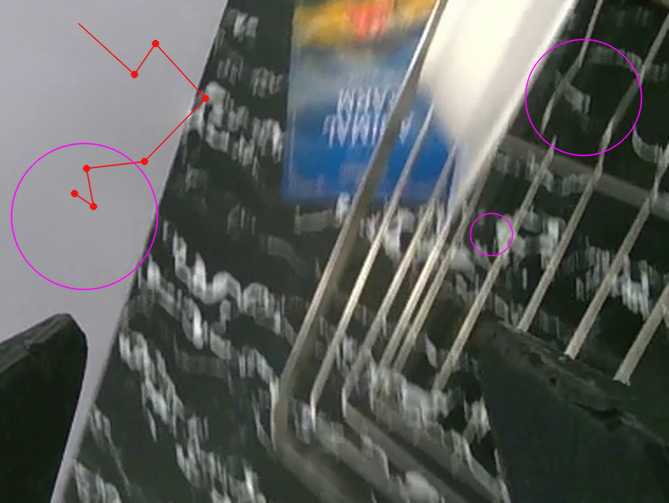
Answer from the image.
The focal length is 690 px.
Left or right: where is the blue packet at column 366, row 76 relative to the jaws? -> Right
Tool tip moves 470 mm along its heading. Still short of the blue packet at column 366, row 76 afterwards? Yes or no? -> No
